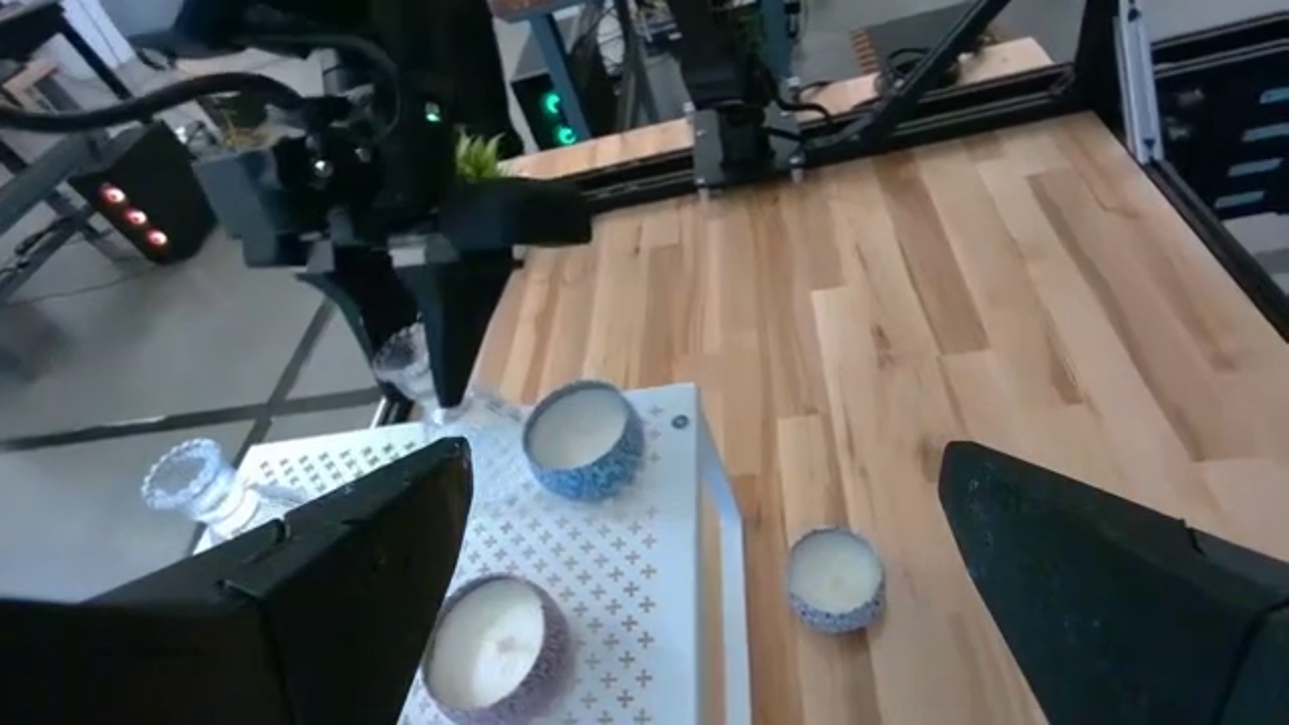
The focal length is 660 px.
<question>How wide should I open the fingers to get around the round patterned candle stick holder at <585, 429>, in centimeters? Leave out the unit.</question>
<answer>6.2</answer>
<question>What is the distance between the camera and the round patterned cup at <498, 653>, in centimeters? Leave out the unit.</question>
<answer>26.8</answer>
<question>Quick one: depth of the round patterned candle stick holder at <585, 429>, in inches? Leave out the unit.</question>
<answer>13.1</answer>
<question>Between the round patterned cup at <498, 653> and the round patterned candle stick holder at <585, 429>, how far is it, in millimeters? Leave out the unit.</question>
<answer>112</answer>
